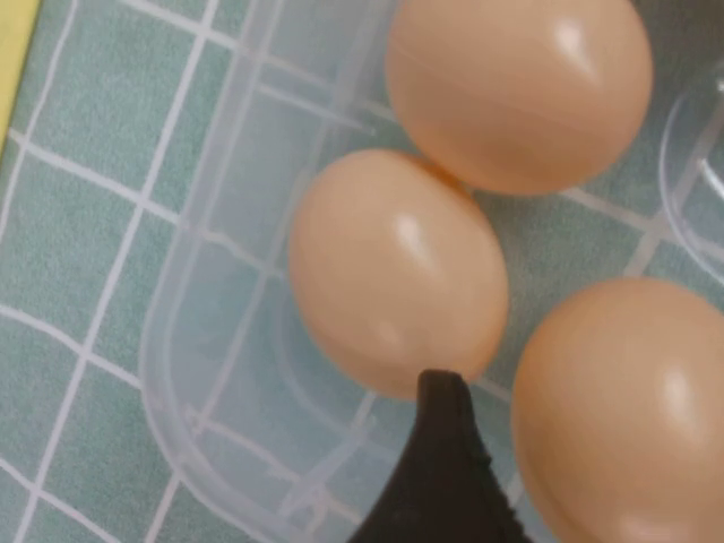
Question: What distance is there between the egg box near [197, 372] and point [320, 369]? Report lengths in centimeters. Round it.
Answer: 4 centimeters

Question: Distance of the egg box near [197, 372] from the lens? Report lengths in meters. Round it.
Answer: 0.19 meters

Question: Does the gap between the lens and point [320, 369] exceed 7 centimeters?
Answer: yes

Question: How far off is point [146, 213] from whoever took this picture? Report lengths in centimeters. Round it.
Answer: 19 centimeters

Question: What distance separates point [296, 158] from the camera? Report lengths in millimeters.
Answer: 173 millimeters

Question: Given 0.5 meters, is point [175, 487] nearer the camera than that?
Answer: yes

